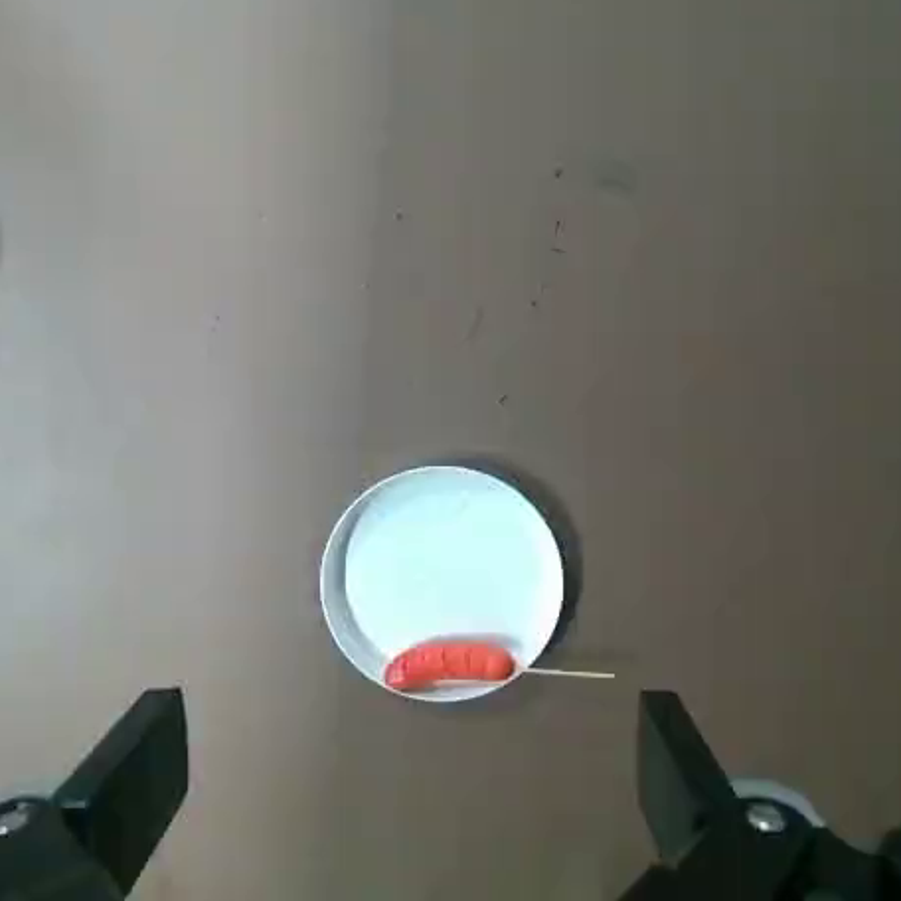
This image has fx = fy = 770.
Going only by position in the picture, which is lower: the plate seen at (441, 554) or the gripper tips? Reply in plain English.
The gripper tips are lower in the picture.
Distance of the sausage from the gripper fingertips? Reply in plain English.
Measured from the fingertips, the sausage is 43.8 cm away.
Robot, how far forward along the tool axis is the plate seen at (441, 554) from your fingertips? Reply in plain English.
Measured along the approach axis, the fingertips are short of the plate seen at (441, 554) by 42.8 cm.
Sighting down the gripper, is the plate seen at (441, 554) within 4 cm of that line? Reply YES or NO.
NO
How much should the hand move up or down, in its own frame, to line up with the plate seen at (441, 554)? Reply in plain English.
The up/down move of the end effector in its own frame that lines it up with the plate seen at (441, 554) is 9.1 cm down.
